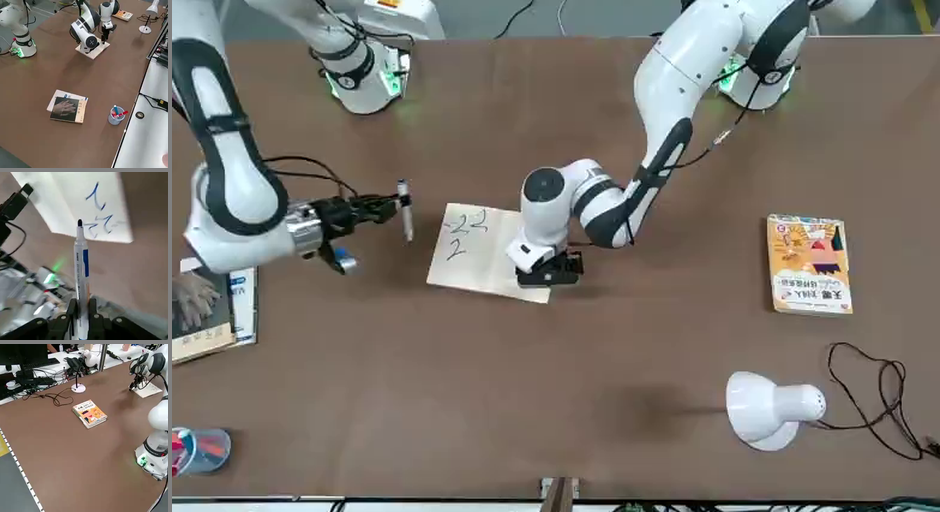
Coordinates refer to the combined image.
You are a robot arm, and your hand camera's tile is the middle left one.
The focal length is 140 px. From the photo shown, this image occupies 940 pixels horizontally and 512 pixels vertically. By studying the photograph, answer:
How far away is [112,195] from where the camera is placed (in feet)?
0.787

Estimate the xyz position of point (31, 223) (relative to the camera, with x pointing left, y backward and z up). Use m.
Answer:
(0.206, -0.539, 0.128)

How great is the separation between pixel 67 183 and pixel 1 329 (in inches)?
33.20

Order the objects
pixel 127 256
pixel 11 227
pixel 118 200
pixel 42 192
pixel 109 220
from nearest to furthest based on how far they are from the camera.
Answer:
pixel 118 200, pixel 109 220, pixel 42 192, pixel 127 256, pixel 11 227

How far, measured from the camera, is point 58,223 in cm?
41.1

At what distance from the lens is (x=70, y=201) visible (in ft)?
1.001

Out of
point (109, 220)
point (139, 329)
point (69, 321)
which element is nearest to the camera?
point (139, 329)

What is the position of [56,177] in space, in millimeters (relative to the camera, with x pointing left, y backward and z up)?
(55, -276, 159)

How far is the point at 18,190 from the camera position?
0.405 m

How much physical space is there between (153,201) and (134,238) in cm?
10.0

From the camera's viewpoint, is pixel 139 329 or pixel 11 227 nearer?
pixel 139 329

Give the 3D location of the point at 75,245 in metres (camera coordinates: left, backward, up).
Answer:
(0.008, -0.128, 0.010)

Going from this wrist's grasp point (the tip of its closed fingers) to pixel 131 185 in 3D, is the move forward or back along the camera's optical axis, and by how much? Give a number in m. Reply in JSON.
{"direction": "forward", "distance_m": 0.060}

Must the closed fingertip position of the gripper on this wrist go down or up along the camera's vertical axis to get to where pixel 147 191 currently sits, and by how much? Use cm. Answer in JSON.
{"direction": "up", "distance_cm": 15.8}

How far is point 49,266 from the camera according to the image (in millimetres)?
933

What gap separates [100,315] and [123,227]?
0.221 m

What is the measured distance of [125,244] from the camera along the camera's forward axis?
0.339m

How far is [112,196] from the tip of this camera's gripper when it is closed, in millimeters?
191

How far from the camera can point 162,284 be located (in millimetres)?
383

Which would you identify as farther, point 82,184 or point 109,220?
point 109,220

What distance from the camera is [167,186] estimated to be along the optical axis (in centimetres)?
18.7

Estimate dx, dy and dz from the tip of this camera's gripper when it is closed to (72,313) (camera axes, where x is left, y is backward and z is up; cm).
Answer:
(1.1, 3.6, 0.5)

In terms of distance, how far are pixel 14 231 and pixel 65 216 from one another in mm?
484

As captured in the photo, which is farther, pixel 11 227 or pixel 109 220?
pixel 11 227

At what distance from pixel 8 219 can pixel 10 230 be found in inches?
1.42

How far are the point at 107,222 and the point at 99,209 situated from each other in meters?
0.034

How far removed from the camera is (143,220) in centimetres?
25.4
